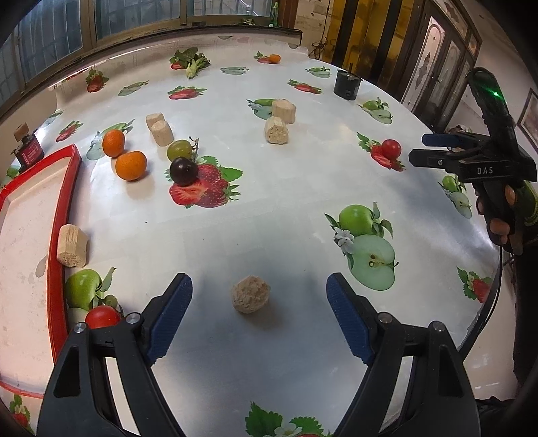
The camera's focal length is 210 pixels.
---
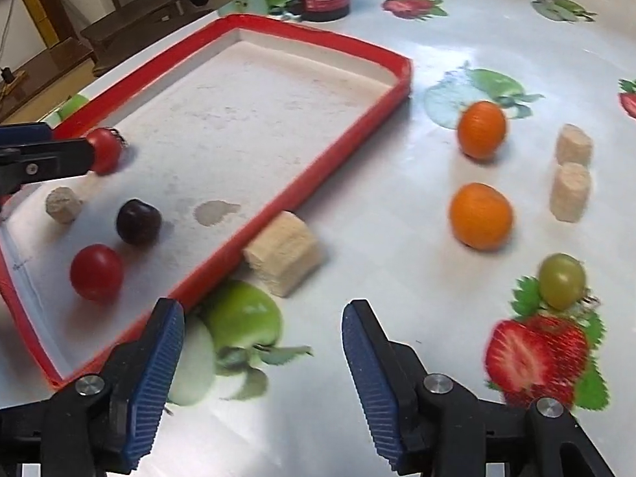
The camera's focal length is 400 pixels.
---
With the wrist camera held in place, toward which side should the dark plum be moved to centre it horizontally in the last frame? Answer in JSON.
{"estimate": "right"}

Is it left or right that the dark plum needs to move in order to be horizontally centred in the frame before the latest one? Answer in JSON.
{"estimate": "right"}

